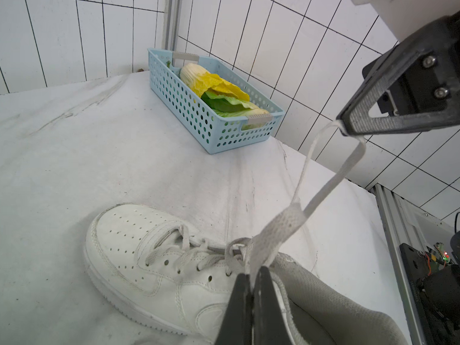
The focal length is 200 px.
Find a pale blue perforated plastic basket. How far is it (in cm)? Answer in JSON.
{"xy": [218, 133], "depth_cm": 36.0}
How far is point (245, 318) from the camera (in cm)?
6.6
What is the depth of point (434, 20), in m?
0.134
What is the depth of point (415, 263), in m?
0.364
